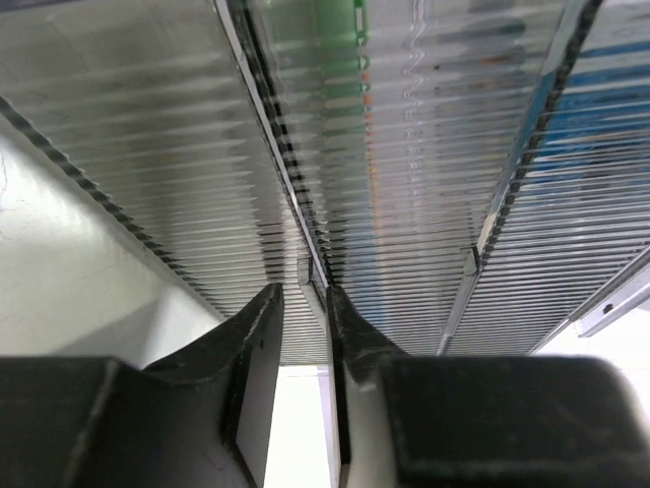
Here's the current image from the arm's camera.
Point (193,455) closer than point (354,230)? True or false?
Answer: true
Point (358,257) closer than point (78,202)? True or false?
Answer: false
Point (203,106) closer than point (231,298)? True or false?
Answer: true
